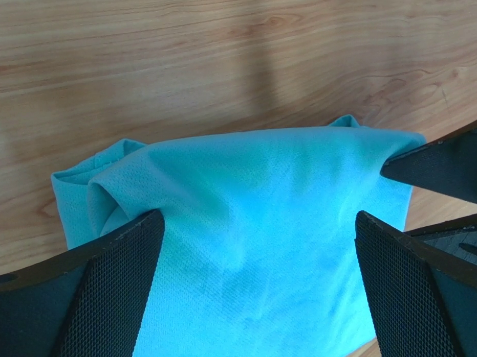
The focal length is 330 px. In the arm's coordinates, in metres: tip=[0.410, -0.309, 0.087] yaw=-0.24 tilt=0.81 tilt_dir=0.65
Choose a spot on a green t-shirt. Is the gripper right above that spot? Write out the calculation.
Green t-shirt: pixel (258, 211)
Spot straight below the gripper: (229, 200)
Offset right in the picture ≈ 0.022 m
Offset up in the picture ≈ -0.012 m
Picture right, in the arm's axes = (cos(yaw), sin(yaw)) = (cos(-0.24), sin(-0.24)) = (0.971, -0.238)
Picture up, in the arm's axes = (-sin(yaw), cos(yaw)) = (0.238, 0.971)
Move = offset right × picture right + offset up × picture up = 0.022 × (0.971, -0.238) + (-0.012) × (0.238, 0.971) = (0.019, -0.017) m
Goal = tip + move = (0.410, -0.309) + (0.019, -0.017) = (0.429, -0.326) m
Distance to move = √(0.019² + (-0.017)²) = 0.025 m
Lined up (within 0.02 m)? 0.025 ≥ 0.02, so no
